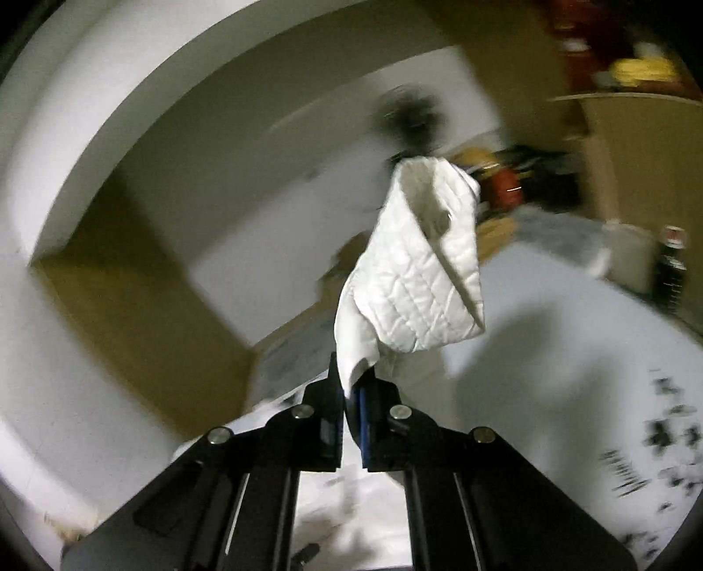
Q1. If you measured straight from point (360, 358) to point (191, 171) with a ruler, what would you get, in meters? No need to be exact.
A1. 1.9 meters

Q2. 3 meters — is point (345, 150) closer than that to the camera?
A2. yes

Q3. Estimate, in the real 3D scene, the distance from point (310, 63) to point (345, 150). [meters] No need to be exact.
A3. 0.7 meters

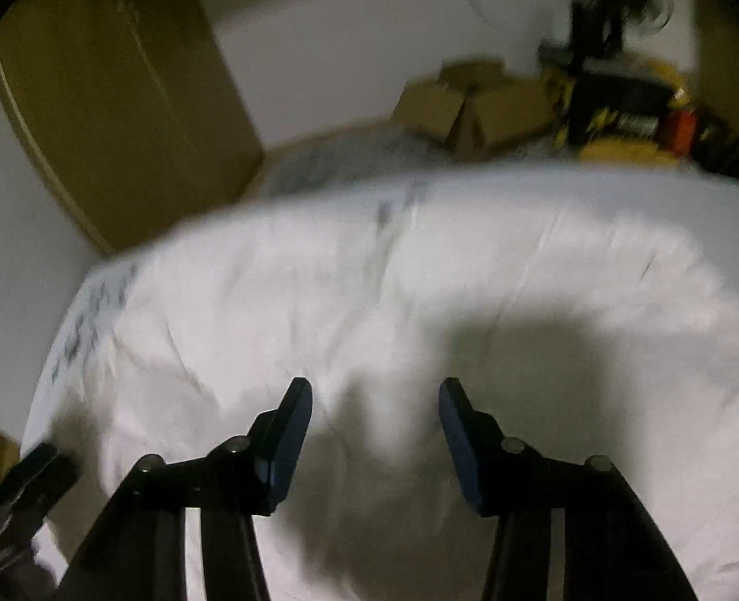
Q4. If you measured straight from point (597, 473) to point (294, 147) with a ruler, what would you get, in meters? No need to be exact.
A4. 1.8 meters

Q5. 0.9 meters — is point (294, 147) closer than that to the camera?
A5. no

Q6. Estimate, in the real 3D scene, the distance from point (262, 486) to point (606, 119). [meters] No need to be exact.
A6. 1.5 meters

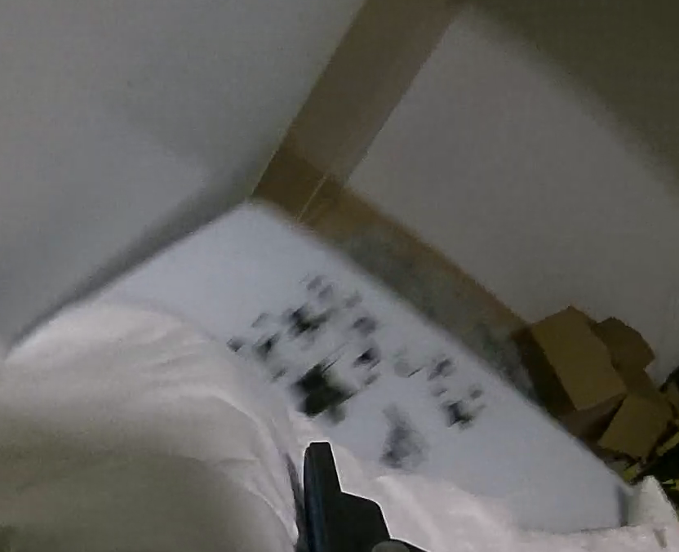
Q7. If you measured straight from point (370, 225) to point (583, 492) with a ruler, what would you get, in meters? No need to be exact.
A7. 1.3 meters

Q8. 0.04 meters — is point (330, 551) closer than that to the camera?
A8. no

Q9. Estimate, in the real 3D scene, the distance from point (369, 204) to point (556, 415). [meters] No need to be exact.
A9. 1.0 meters

